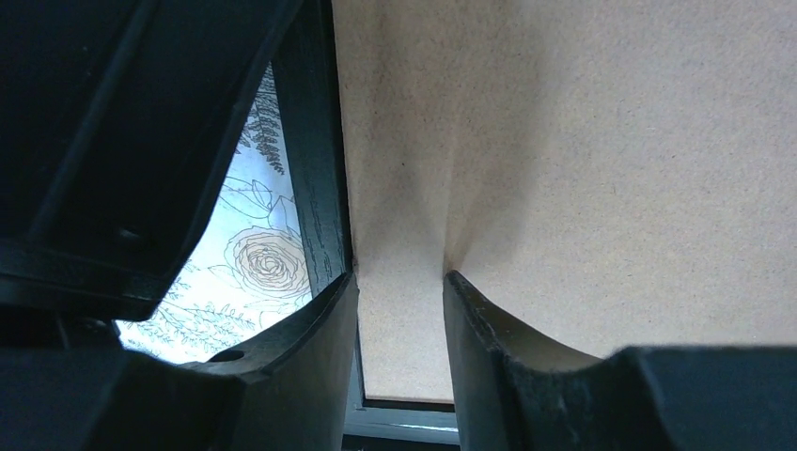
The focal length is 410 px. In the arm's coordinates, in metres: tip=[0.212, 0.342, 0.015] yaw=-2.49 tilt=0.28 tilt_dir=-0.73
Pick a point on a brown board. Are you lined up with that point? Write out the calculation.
Brown board: pixel (563, 142)
Spot straight below the gripper: (401, 271)
Offset right in the picture ≈ 0.048 m
Offset up in the picture ≈ 0.054 m
Picture right, in the arm's axes = (cos(yaw), sin(yaw)) = (cos(-2.49), sin(-2.49)) = (-0.795, -0.606)
Picture up, in the arm's axes = (-sin(yaw), cos(yaw)) = (0.606, -0.795)
Move = offset right × picture right + offset up × picture up = 0.048 × (-0.795, -0.606) + 0.054 × (0.606, -0.795) = (-0.005, -0.072) m
Target = tip + move = (0.212, 0.342) + (-0.005, -0.072) = (0.207, 0.270) m
Length of the move = √((-0.005)² + (-0.072)²) = 0.072 m
Lined up (within 0.02 m)? 0.072 ≥ 0.02, so no
